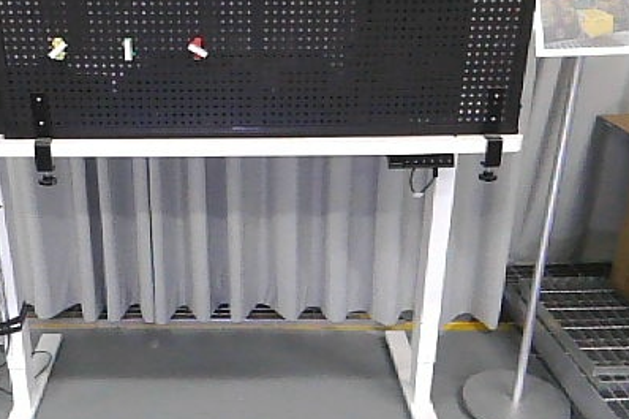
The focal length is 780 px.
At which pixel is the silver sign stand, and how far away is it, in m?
(585, 5), 1.637 m
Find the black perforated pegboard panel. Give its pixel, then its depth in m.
(144, 10), 1.412 m
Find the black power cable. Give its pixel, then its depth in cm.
(11, 318), 195.4 cm
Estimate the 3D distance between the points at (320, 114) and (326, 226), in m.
0.86
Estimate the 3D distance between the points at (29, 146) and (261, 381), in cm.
101.4
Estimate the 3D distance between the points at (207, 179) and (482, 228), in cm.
84.4
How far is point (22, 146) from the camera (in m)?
1.48
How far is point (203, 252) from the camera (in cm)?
233.3
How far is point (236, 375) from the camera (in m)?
2.24
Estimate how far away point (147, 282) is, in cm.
241.0
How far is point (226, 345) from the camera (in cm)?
240.8
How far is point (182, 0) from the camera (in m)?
1.38
